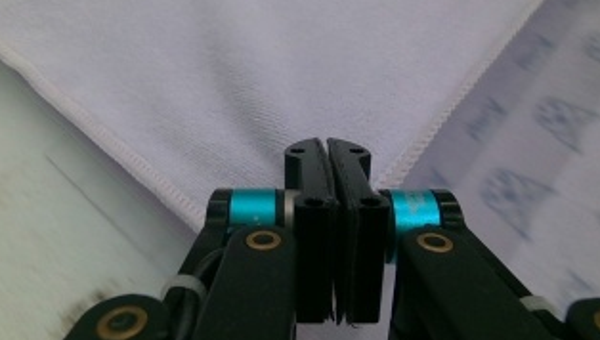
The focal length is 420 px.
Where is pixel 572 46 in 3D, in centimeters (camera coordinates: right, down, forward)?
(14.5, -6.6, 22.3)

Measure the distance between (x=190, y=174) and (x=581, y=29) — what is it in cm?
22.4

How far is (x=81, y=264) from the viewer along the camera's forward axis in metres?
0.154

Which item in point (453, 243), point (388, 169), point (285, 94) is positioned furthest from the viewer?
point (285, 94)

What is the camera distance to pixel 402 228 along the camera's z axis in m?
0.083

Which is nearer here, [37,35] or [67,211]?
[67,211]

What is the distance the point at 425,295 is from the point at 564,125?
0.567ft

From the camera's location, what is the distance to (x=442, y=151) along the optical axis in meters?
0.186

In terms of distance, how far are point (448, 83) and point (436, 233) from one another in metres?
0.124

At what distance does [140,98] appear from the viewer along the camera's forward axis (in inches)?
7.11

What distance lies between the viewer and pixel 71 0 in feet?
0.672

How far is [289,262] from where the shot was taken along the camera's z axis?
66 mm

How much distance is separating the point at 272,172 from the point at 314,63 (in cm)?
5.9

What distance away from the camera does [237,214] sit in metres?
0.085

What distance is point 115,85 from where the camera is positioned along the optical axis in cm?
18.4

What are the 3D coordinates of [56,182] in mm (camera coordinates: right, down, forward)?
(-103, 5, 171)

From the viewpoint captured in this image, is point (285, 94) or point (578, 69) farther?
point (578, 69)

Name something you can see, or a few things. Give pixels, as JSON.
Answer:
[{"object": "towel", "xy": [260, 31]}]
